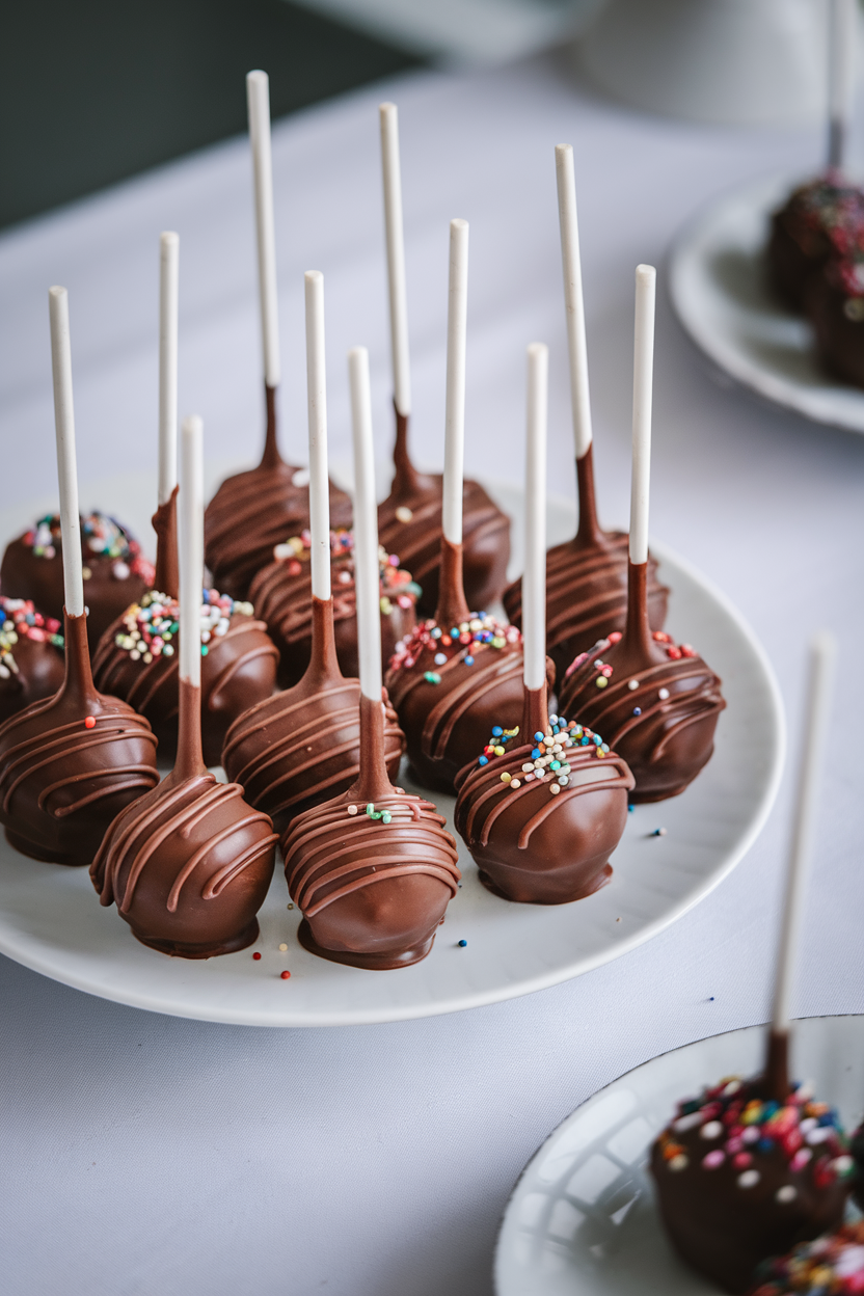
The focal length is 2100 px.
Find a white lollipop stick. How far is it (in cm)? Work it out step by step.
Pixel: (802, 825)
Edges: (779, 1034), (826, 633)
Size in pixels = sqrt((826 - 779)**2 + (1034 - 633)**2) = 404 px
Actual size ~ 7.8 cm
Distance = focal length * actual size / size in pixels = 2100 * 7.8 / 404 = 40.5 cm
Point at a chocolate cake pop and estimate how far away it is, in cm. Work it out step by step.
Pixel: (373, 825)
Edges: (357, 348), (373, 965)
Size in pixels = sqrt((373 - 357)**2 + (965 - 348)**2) = 617 px
Actual size ~ 14.4 cm
Distance = focal length * actual size / size in pixels = 2100 * 14.4 / 617 = 49.0 cm
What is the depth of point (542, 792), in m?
0.501
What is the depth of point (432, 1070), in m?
0.507
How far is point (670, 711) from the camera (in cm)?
53.7
